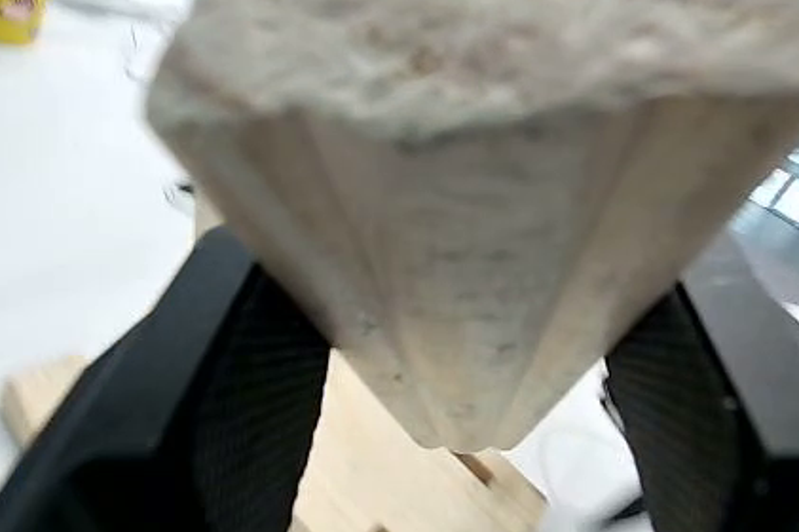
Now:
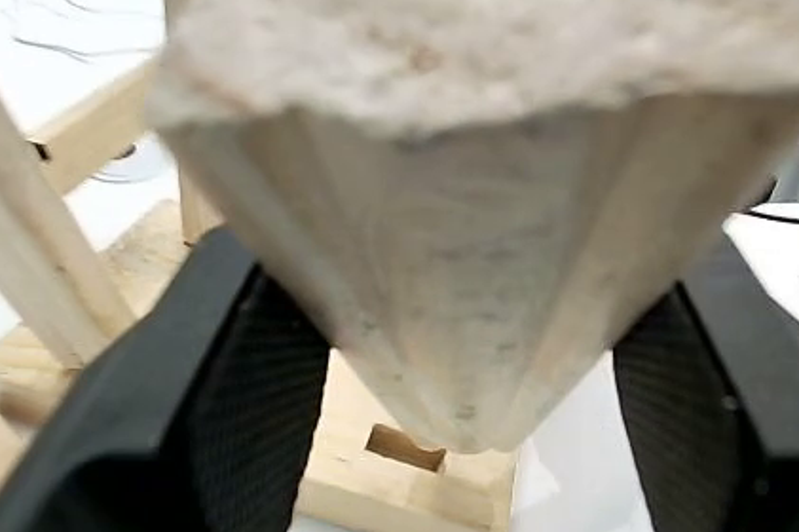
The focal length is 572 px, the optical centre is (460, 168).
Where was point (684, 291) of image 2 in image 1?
on the gripper
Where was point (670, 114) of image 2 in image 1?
on the gripper
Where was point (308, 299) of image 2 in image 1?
on the gripper
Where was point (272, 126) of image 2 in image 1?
on the gripper
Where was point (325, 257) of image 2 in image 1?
on the gripper
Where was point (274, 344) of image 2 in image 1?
on the gripper
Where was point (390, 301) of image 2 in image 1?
on the gripper
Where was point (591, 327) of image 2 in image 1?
on the gripper
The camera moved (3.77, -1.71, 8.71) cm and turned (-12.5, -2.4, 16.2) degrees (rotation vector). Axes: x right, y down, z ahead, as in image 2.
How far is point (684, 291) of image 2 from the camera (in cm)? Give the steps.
Match in image 1: it moves with the camera, so can't triangulate
Depth ≈ 6.3 cm
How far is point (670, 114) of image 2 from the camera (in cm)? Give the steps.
Match in image 1: it moves with the camera, so can't triangulate
Depth ≈ 4.0 cm
